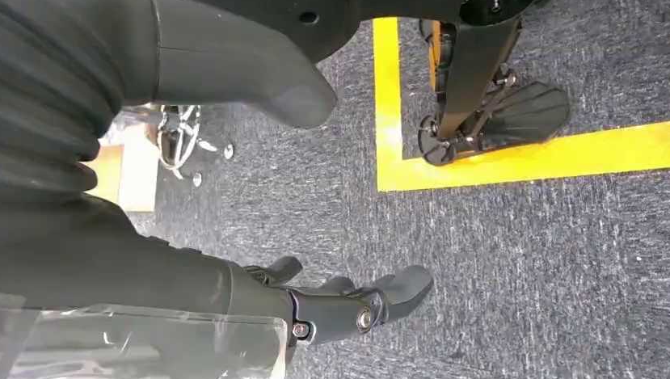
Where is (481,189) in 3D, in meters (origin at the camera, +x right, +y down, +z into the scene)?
(0.246, 0.000, 0.585)

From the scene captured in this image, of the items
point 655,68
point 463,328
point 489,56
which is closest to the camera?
point 489,56

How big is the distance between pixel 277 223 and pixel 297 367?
1.142 ft

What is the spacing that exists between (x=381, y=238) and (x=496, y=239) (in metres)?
0.218

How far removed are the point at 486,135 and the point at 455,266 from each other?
228mm

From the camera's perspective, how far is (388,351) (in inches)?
26.66

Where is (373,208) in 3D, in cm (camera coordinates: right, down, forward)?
(8.0, 3.8, 71.9)

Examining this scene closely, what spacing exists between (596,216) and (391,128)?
373 mm

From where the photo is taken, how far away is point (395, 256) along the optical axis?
680mm

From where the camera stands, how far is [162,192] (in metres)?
1.258

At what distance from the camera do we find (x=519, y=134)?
0.534 meters

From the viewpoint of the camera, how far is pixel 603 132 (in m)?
0.483

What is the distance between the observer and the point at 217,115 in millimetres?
1077

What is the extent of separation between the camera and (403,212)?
675 mm

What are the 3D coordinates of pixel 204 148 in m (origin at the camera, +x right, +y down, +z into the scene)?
(-0.393, -0.125, 1.061)

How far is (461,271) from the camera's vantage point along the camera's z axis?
59.7 centimetres

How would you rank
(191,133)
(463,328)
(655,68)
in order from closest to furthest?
(655,68), (463,328), (191,133)

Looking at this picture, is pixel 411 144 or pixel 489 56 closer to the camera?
pixel 489 56

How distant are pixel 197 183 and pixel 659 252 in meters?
1.102

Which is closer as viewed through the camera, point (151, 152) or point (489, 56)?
point (489, 56)

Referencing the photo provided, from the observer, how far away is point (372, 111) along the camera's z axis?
73.7 centimetres

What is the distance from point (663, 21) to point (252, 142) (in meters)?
0.842
